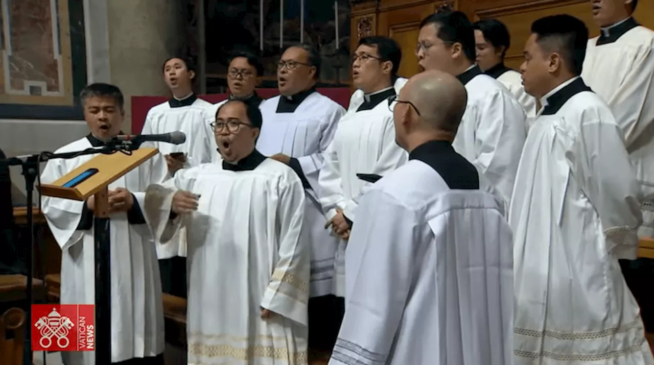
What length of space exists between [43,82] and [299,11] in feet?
14.1

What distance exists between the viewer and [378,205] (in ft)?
6.88

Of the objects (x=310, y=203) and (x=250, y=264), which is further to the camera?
(x=310, y=203)

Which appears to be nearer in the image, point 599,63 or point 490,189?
point 490,189

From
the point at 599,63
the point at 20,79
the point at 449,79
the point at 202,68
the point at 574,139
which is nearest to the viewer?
the point at 449,79

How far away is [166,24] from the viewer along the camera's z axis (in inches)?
305

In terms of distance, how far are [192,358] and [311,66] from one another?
6.76 feet

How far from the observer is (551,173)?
3158 millimetres

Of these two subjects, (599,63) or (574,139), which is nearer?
(574,139)

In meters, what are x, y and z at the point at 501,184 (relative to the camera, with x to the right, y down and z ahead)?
(0.88, 0.01, 3.51)

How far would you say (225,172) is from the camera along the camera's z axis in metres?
3.89

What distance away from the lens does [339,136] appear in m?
4.17

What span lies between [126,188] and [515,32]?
3.61 meters

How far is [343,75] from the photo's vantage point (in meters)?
10.2

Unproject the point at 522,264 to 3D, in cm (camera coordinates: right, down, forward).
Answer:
(90, 37, 320)

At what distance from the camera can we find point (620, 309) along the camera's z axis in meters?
3.11

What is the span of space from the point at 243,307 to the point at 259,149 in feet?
4.61

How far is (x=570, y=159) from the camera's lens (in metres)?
3.10

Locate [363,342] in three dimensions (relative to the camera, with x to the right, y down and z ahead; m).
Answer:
(0.11, 0.47, 2.04)

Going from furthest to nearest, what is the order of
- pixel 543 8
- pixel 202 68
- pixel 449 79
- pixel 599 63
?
pixel 202 68, pixel 543 8, pixel 599 63, pixel 449 79

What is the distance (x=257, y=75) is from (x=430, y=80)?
10.6 feet

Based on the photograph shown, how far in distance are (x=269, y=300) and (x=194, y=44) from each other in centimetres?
665

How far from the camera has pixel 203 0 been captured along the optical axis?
9.74 m
